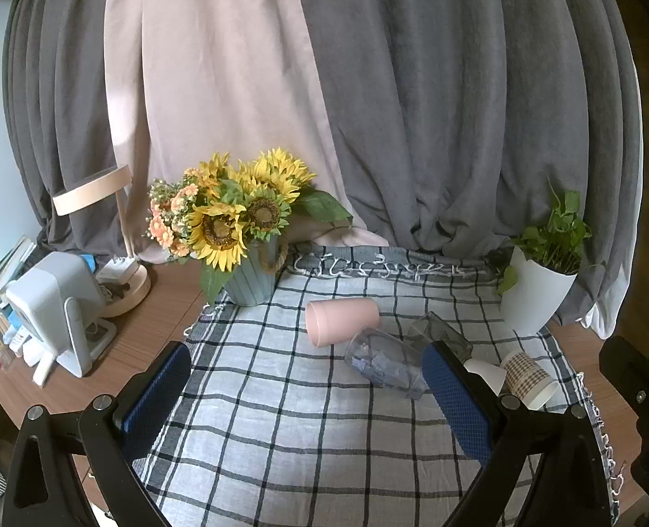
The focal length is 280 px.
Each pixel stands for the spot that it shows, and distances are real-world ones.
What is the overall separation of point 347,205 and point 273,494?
1.850ft

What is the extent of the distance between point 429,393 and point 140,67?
82.1cm

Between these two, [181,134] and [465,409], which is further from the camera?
[181,134]

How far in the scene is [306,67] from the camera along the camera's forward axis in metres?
0.457

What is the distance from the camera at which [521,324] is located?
431mm

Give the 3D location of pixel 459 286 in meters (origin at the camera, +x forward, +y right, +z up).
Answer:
(0.563, 0.296, -0.050)

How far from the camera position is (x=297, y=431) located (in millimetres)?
315

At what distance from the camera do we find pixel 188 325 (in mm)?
475

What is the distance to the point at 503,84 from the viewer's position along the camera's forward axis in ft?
1.064

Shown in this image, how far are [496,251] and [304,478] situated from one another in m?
0.593

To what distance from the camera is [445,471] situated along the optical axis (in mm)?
255

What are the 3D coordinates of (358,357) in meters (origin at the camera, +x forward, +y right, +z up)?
(0.362, 0.046, -0.125)

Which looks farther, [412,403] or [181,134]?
[181,134]

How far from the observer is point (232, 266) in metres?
0.371

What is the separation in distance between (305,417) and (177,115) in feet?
1.855

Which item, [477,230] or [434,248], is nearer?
[477,230]

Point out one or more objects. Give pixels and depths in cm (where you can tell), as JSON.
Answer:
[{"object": "plaid band", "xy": [529, 378]}, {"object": "white cup", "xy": [485, 371]}, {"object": "white potted plant", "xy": [538, 291], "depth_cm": 37.6}, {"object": "pink cup", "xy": [341, 321], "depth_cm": 41.3}, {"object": "checked cloth", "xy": [287, 432], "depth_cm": 31.3}, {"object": "lamp", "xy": [130, 293], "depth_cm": 49.2}]

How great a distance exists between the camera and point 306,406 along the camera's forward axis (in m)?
0.348
